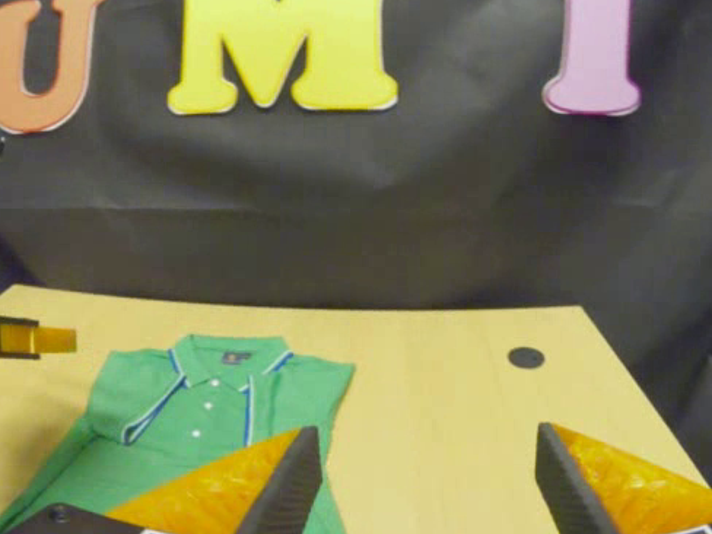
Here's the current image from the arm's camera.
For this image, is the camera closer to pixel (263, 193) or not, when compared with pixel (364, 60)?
nope
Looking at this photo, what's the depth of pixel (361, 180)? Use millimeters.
669 mm
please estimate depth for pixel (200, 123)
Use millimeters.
657 mm
